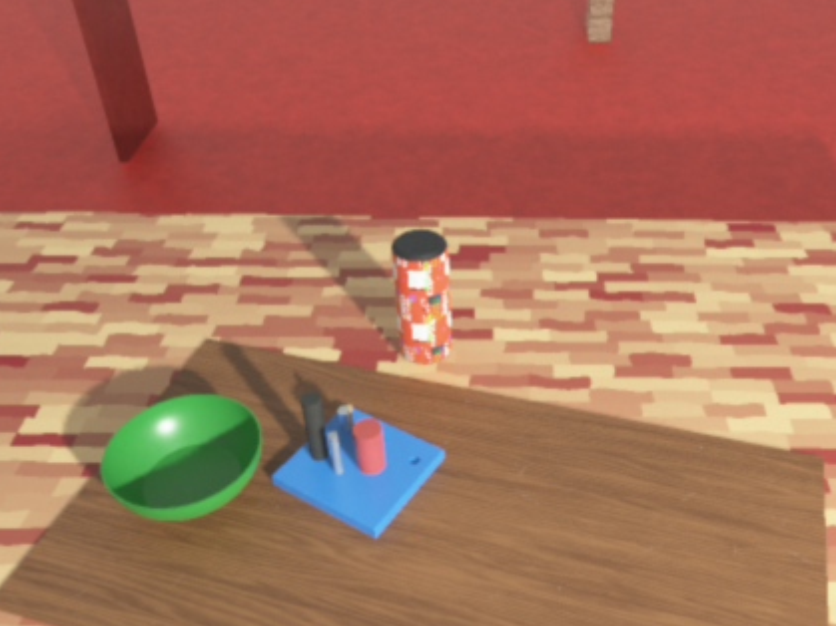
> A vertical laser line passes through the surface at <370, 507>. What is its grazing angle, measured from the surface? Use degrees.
Approximately 90 deg.
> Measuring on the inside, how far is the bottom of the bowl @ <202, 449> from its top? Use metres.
Approximately 0.039m.
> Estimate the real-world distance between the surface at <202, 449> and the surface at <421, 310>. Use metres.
Approximately 0.234m.
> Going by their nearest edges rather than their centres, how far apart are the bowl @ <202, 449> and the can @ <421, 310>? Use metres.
Approximately 0.170m.
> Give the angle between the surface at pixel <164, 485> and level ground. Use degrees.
Approximately 0 deg.
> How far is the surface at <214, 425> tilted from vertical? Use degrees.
Approximately 38 deg.
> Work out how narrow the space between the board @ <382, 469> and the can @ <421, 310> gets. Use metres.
Approximately 0.088m.
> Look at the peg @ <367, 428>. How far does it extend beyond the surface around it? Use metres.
Approximately 0.044m.
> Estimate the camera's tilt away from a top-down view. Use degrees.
Approximately 52 deg.
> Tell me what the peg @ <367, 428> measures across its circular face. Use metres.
Approximately 0.024m.
